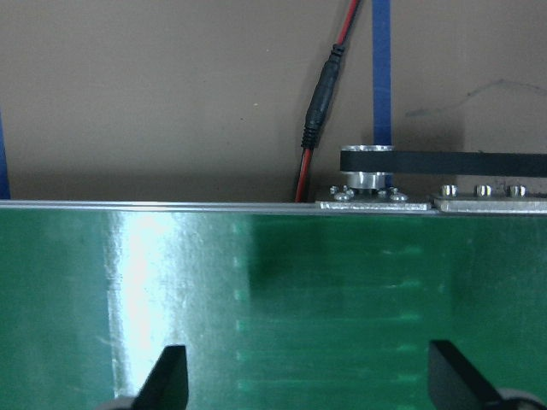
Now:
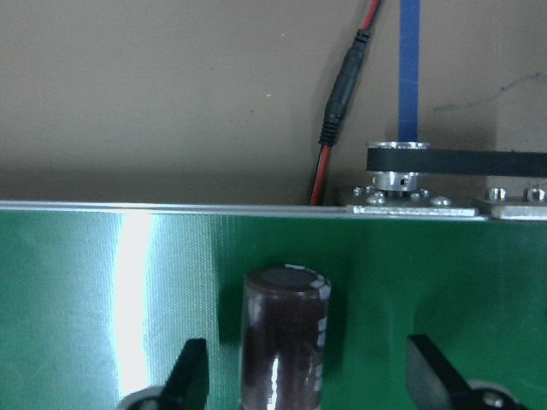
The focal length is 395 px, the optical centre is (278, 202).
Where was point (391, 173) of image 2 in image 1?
[361, 173]
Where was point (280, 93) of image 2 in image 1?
[266, 102]
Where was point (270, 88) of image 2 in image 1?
[257, 98]
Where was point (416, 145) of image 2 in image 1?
[382, 148]
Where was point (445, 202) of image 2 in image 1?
[402, 198]
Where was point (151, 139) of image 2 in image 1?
[152, 146]
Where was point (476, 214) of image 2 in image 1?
[428, 208]
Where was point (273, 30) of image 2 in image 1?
[258, 46]
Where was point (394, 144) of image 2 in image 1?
[362, 147]
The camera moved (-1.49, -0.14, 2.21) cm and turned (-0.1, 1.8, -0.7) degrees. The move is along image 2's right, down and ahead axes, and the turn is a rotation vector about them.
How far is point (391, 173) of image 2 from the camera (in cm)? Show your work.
Match in image 1: (361, 173)
Lens distortion: small
Corrected for the turn = (361, 173) rotated by (0.1, -1.8, 0.7) degrees = (348, 173)
Parallax in x = 348 - 391 = -43 px
Pixels from centre = 348 - 278 = 70 px
Depth = (focal length · move right - pixels from centre · move ahead) / parallax = (395 · (-1.49) - 70 · 2.21) / (-43) = (-588.55 - 154.7) / (-43) = -743.25 / (-43) = 17.3 cm
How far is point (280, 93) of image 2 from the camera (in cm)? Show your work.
Match in image 1: (266, 102)
Lens distortion: small
Corrected for the turn = (266, 102) rotated by (0.1, -1.8, 0.7) degrees = (255, 101)
Parallax in x = 255 - 280 = -25 px
Pixels from centre = 255 - 278 = -23 px
Depth = (focal length · move right - pixels from centre · move ahead) / parallax = (395 · (-1.49) - (-23) · 2.21) / (-25) = (-588.55 - (-50.83)) / (-25) = -537.72 / (-25) = 21.5 cm
